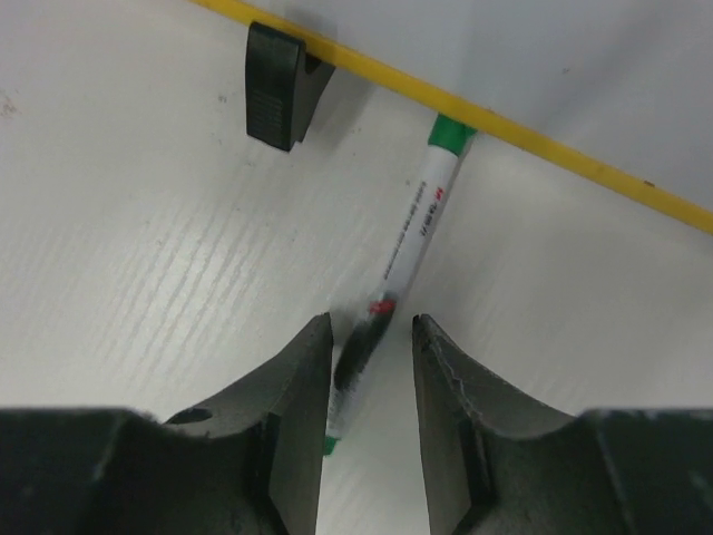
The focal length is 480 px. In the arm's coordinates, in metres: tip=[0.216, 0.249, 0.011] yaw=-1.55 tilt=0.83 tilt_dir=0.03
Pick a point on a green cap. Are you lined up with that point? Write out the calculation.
Green cap: pixel (452, 133)
Spot straight below the gripper: (371, 323)
Offset right in the image ≈ 0.023 m
Offset up in the image ≈ 0.057 m
Image right, in the arm's axes = (cos(yaw), sin(yaw)) = (cos(-1.55), sin(-1.55)) = (0.021, -1.000)
Image up, in the arm's axes = (-sin(yaw), cos(yaw)) = (1.000, 0.021)
Move = offset right × image right + offset up × image up = 0.023 × (0.021, -1.000) + 0.057 × (1.000, 0.021) = (0.057, -0.022) m
Goal = tip + move = (0.216, 0.249) + (0.057, -0.022) = (0.273, 0.227) m
Length of the move = √(0.057² + (-0.022)²) = 0.061 m
Lined up (within 0.02 m)? 0.061 ≥ 0.02, so no
